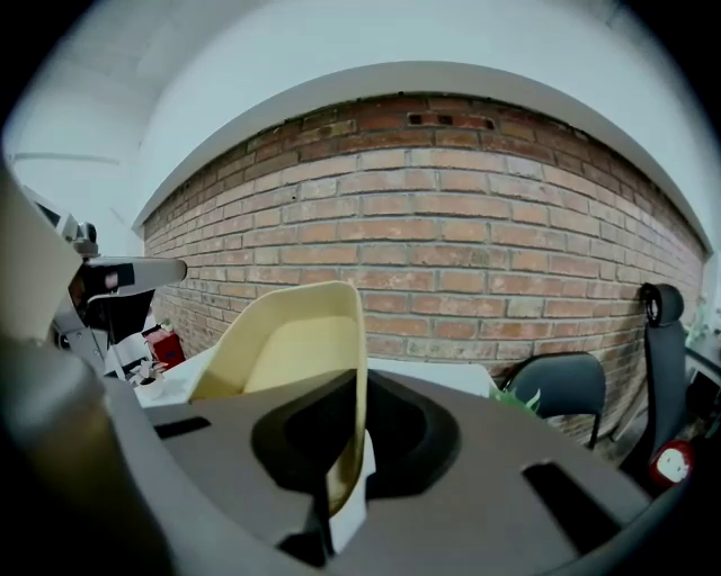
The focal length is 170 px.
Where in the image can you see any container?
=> (287, 350)
